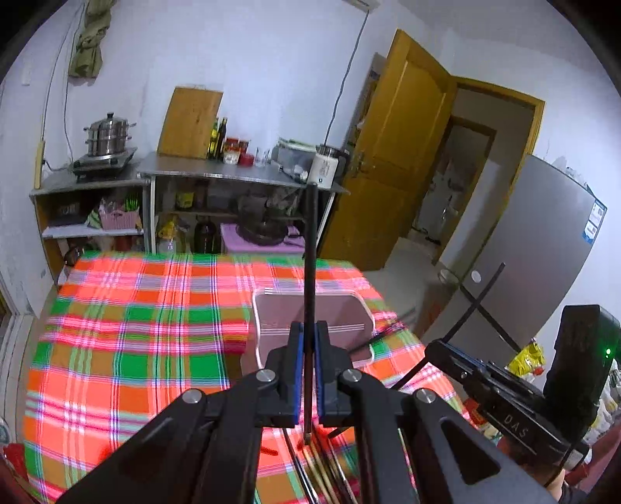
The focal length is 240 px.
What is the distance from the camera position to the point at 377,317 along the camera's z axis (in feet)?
1.654

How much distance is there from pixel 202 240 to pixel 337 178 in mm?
974

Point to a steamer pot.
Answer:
(107, 136)

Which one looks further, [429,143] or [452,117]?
[452,117]

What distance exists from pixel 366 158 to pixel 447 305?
3.350ft

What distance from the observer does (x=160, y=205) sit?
4.003ft

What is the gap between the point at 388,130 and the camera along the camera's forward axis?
1.329 meters

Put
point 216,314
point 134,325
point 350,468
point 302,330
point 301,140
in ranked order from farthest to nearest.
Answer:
1. point 301,140
2. point 216,314
3. point 134,325
4. point 350,468
5. point 302,330

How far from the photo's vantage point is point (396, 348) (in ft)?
1.445

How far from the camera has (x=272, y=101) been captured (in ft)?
4.146

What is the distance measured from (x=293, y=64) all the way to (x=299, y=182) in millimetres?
860

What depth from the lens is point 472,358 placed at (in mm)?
147

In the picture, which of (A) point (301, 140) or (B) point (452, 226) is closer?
(A) point (301, 140)

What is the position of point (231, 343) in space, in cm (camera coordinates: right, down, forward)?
(-11.8, 12.2, 34.9)

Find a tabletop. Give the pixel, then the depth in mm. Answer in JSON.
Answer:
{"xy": [117, 349], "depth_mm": 257}

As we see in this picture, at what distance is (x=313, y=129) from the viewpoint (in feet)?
4.910

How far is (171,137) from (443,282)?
2.914 m

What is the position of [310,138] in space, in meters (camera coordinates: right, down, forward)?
(0.026, -0.913, 1.533)

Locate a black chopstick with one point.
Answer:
[309, 271]

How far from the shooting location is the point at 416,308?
6.241ft
